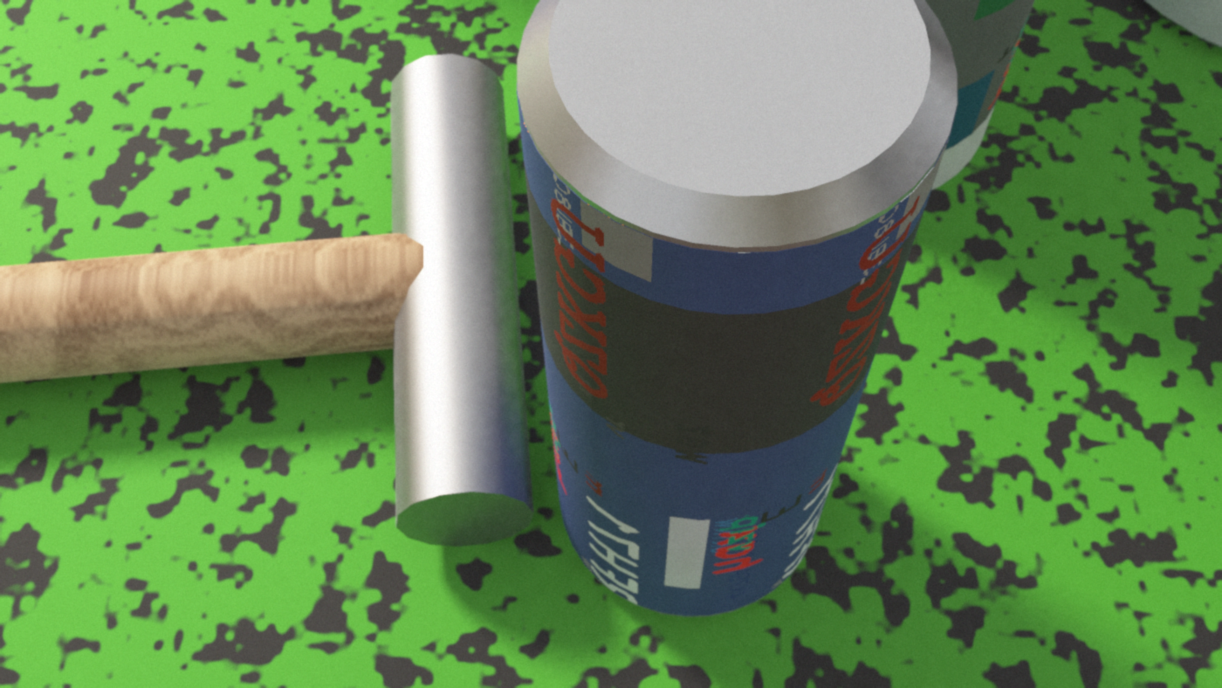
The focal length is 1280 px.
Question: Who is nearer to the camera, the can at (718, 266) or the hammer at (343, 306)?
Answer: the can

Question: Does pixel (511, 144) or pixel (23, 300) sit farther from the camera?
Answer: pixel (511, 144)

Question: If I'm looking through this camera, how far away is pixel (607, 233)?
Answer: 14.7 centimeters

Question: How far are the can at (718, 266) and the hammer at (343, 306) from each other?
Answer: 13.8 centimeters

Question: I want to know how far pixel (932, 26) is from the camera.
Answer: 15.4 centimeters

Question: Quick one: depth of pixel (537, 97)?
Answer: 15.0 centimeters

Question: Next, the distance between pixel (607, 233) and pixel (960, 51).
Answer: 14.4 centimeters

